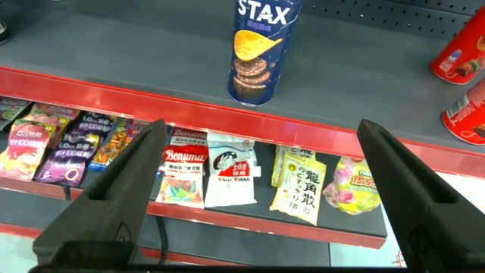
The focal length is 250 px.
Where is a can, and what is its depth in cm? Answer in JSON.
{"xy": [265, 17], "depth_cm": 23.3}
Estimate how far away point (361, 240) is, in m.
0.70
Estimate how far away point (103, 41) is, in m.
0.39
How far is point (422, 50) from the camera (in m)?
0.50
